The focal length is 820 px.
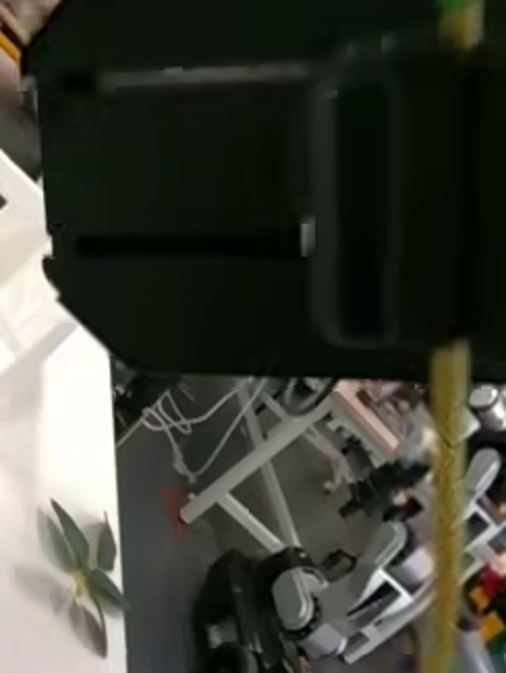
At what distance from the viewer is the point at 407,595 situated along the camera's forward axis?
2.386m

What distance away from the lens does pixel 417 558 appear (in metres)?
2.350

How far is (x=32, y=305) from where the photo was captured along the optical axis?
0.766 meters

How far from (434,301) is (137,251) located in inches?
2.47

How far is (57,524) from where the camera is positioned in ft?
2.173

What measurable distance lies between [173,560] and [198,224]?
262.3cm

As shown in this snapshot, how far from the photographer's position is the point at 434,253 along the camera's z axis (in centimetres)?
6.6

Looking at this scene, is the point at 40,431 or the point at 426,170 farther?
the point at 40,431

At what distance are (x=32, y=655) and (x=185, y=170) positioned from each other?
1.625ft

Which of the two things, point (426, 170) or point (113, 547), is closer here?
point (426, 170)

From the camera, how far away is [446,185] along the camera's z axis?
2.55 inches

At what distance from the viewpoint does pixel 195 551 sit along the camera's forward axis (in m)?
2.799

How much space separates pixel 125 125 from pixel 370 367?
50 millimetres

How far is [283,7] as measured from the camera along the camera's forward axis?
0.346 ft

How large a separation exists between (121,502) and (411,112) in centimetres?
261.2

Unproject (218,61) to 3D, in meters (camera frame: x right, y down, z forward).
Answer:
(-0.005, -0.038, 0.108)

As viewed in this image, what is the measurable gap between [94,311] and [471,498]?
90.85 inches

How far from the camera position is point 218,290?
117 mm

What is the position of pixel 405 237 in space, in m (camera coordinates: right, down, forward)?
(0.012, -0.008, 0.065)

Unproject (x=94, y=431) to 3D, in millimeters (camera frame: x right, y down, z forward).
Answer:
(-165, 97, 850)
